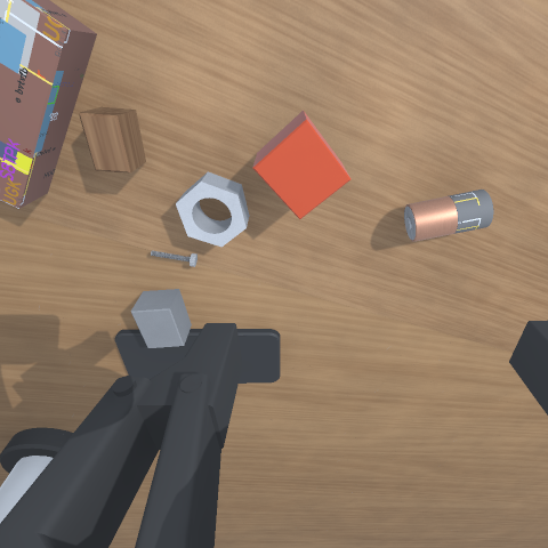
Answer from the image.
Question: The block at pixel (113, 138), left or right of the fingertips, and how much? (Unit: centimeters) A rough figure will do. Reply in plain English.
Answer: 12 centimetres left or so.

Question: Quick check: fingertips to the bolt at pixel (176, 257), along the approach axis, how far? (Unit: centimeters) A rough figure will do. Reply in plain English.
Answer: 13 centimetres along the approach axis.

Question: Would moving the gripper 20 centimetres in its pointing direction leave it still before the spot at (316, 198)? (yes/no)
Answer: no

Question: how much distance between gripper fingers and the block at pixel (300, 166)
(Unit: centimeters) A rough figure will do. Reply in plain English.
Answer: Something like 11 centimetres.

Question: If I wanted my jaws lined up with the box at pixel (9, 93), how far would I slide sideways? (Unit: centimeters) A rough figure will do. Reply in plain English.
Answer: Roughly 16 centimetres left for the box at pixel (9, 93).

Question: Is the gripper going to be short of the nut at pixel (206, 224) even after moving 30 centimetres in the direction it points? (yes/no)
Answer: no

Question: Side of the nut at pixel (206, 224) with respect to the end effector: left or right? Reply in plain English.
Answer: My answer: left.

